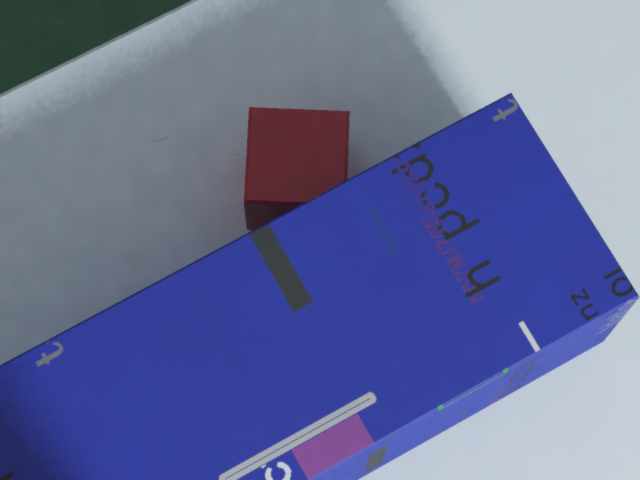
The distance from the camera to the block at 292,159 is 56.8 centimetres.
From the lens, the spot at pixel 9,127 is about 60.7 centimetres away.
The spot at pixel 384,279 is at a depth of 52.4 centimetres.
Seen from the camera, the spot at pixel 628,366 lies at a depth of 58.5 centimetres.
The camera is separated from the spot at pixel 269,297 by 52.2 centimetres.
